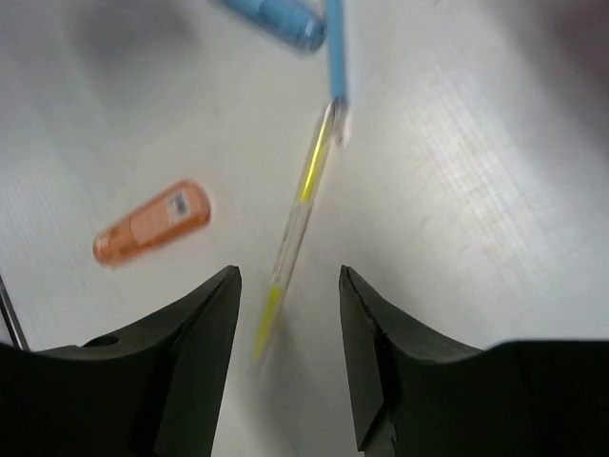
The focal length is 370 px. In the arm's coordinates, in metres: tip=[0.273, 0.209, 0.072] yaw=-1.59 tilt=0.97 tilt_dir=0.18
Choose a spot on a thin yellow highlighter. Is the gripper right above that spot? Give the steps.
Thin yellow highlighter: pixel (316, 161)
Where the gripper would land: (321, 270)
Error right in the image ≈ -0.003 m
Error up in the image ≈ 0.060 m
Image right, in the arm's axes = (cos(yaw), sin(yaw)) = (cos(-1.59), sin(-1.59)) = (-0.019, -1.000)
Image up, in the arm's axes = (-sin(yaw), cos(yaw)) = (1.000, -0.019)
Move = error right × image right + error up × image up = -0.003 × (-0.019, -1.000) + 0.060 × (1.000, -0.019) = (0.060, 0.002) m
Target = tip + move = (0.273, 0.209) + (0.060, 0.002) = (0.333, 0.211) m
Length of the move = √(0.060² + 0.002²) = 0.060 m
Lined up (within 0.02 m)? 0.060 ≥ 0.02, so no
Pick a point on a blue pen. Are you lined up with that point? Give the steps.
Blue pen: pixel (288, 19)
Where the gripper would land: (321, 270)
Error right in the image ≈ -0.015 m
Error up in the image ≈ 0.135 m
Image right, in the arm's axes = (cos(yaw), sin(yaw)) = (cos(-1.59), sin(-1.59)) = (-0.019, -1.000)
Image up, in the arm's axes = (-sin(yaw), cos(yaw)) = (1.000, -0.019)
Move = error right × image right + error up × image up = -0.015 × (-0.019, -1.000) + 0.135 × (1.000, -0.019) = (0.135, 0.012) m
Target = tip + move = (0.273, 0.209) + (0.135, 0.012) = (0.408, 0.221) m
Length of the move = √(0.135² + 0.012²) = 0.136 m
Lined up (within 0.02 m)? 0.136 ≥ 0.02, so no
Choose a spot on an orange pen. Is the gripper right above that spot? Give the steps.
Orange pen: pixel (181, 209)
Where the gripper would land: (321, 270)
Error right in the image ≈ -0.081 m
Error up in the image ≈ 0.034 m
Image right, in the arm's axes = (cos(yaw), sin(yaw)) = (cos(-1.59), sin(-1.59)) = (-0.019, -1.000)
Image up, in the arm's axes = (-sin(yaw), cos(yaw)) = (1.000, -0.019)
Move = error right × image right + error up × image up = -0.081 × (-0.019, -1.000) + 0.034 × (1.000, -0.019) = (0.036, 0.080) m
Target = tip + move = (0.273, 0.209) + (0.036, 0.080) = (0.309, 0.289) m
Length of the move = √(0.036² + 0.080²) = 0.088 m
Lined up (within 0.02 m)? 0.088 ≥ 0.02, so no
